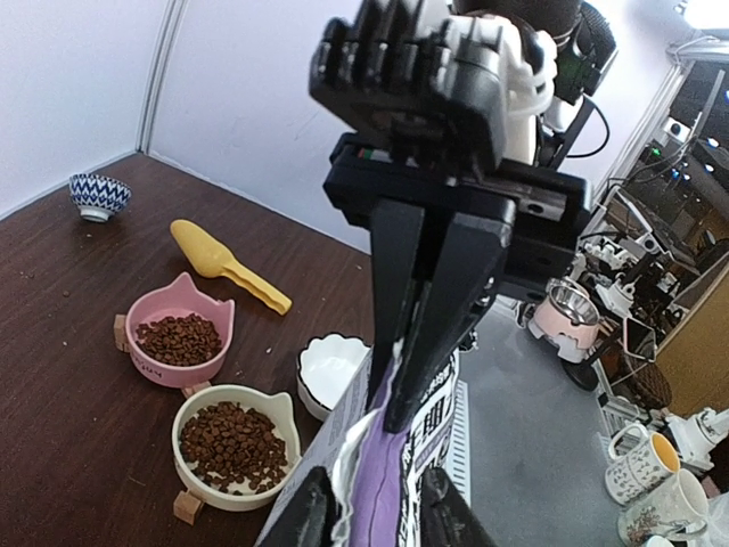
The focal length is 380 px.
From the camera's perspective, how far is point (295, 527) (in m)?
0.064

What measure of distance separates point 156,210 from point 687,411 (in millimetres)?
3057

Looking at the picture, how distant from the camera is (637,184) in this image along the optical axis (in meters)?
0.651

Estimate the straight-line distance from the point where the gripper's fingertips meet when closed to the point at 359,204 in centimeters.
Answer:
9.9

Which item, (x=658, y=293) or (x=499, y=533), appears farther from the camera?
(x=658, y=293)

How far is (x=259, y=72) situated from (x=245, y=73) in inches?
1.30

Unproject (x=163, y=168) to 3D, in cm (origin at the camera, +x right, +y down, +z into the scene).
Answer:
(-47.3, -26.4, 74.5)

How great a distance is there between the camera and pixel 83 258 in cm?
46.2

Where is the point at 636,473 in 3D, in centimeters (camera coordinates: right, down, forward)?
(43.7, 31.3, 48.5)

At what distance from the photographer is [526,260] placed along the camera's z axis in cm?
16.0

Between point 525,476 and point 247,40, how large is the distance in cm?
95.6

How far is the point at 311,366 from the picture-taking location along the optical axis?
473 millimetres

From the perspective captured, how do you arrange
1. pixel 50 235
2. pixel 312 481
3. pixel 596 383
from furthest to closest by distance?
pixel 596 383 > pixel 50 235 > pixel 312 481

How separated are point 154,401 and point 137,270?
0.228m

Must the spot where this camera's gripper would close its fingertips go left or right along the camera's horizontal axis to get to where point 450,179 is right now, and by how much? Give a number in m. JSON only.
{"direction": "right", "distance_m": 0.026}

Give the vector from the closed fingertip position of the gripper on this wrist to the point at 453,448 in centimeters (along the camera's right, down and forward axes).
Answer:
(10.9, 17.2, 40.0)

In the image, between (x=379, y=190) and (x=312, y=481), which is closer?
(x=312, y=481)

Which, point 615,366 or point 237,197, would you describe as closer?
point 237,197

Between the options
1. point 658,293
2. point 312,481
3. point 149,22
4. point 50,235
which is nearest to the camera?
point 312,481

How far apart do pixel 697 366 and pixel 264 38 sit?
3.077m

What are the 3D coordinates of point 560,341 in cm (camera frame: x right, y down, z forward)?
(41.0, 12.2, 77.1)

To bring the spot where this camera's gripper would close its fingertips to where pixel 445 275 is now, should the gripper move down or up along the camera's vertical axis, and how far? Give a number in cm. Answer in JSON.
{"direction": "up", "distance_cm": 5.6}

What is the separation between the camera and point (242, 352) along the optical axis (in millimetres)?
477

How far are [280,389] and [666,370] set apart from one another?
302.9 cm

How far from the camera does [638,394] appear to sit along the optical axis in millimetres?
1221

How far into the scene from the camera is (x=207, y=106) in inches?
29.49

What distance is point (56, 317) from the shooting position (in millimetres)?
370
